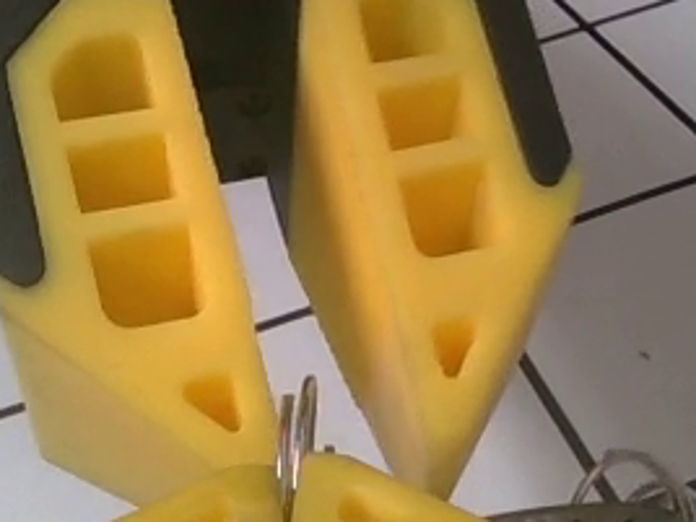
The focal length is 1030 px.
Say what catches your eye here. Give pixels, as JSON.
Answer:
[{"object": "thin wire ring", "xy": [294, 424]}]

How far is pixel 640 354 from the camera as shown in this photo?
12.03 inches

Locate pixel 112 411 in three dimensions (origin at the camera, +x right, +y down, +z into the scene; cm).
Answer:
(-2.4, 1.5, 10.3)

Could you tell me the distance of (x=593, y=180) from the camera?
0.359 meters

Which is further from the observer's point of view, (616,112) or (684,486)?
(616,112)

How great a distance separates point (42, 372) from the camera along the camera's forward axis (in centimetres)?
10.6

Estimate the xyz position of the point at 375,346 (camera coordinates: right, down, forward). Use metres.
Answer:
(0.003, 0.009, 0.119)

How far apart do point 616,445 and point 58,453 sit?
0.199 m

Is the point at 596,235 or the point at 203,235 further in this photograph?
the point at 596,235

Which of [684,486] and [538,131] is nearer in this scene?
[538,131]

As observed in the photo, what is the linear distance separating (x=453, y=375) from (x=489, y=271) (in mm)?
12

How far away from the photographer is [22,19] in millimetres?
113

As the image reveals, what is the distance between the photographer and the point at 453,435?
0.107 metres

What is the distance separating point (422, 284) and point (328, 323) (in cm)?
3.5

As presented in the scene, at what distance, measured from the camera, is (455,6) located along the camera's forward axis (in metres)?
0.123

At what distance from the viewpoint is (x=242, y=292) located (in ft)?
0.353

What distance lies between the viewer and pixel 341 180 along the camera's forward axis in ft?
0.397

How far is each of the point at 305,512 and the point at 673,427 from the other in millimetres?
226
